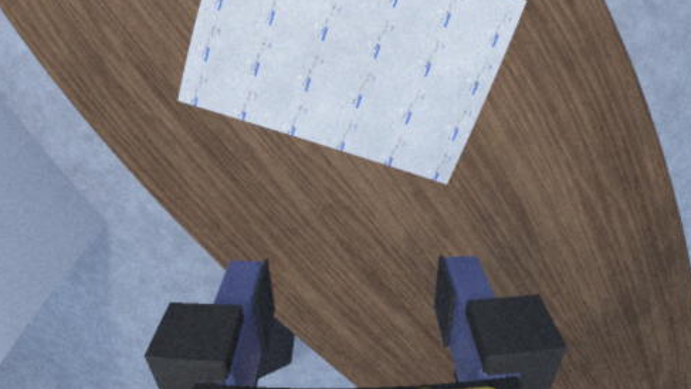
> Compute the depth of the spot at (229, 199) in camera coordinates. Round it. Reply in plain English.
Approximately 48 cm.
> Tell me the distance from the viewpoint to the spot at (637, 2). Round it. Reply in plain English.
Roughly 119 cm.
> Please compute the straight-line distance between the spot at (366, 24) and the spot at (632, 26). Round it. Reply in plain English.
135 cm
